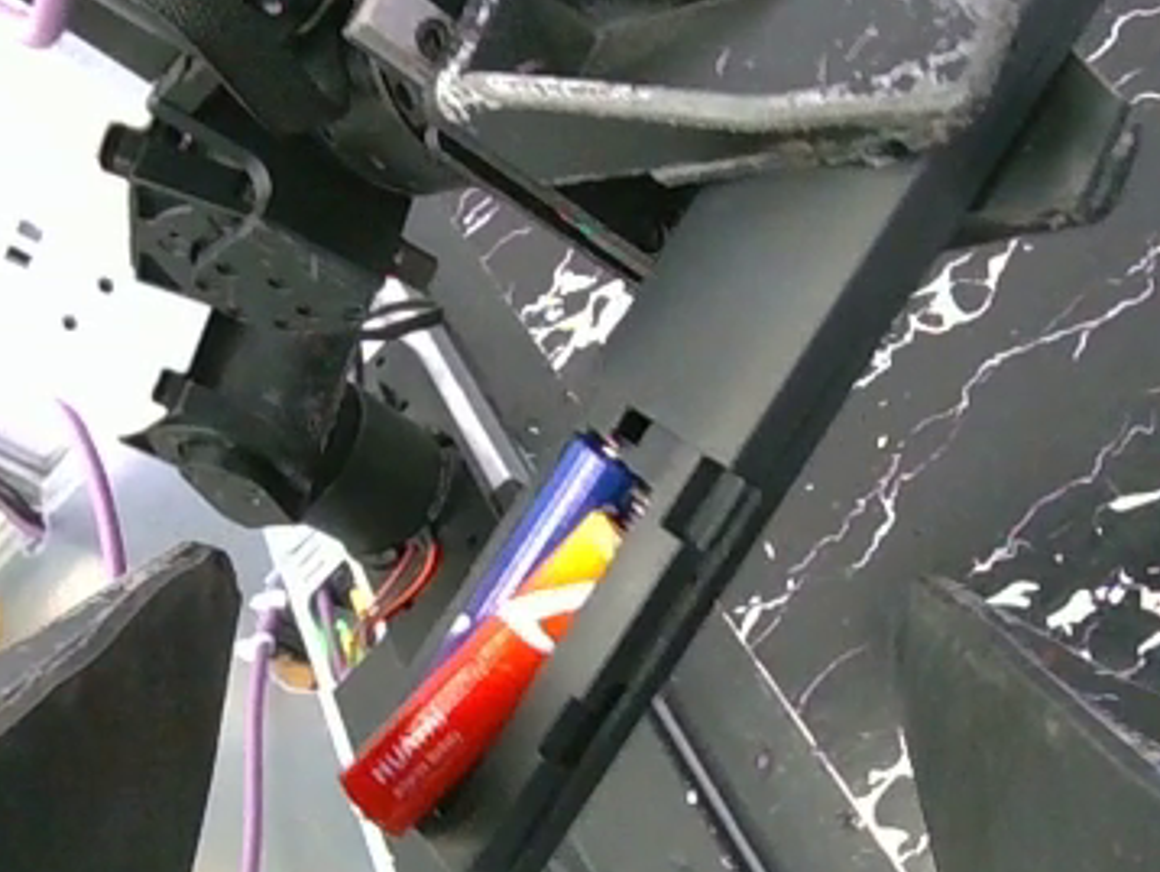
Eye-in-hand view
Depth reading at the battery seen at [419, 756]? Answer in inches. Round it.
6 inches
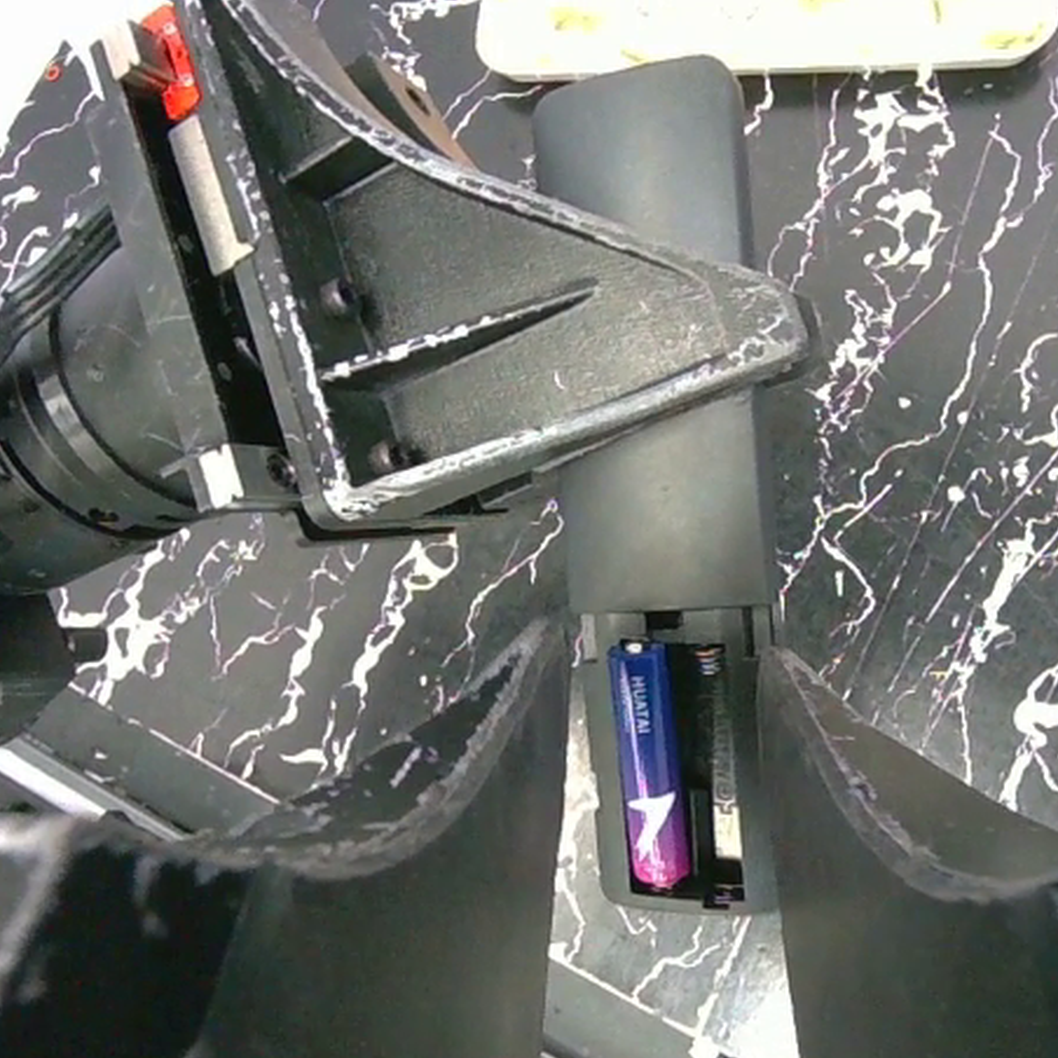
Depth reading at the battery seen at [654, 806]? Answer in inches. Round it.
6 inches
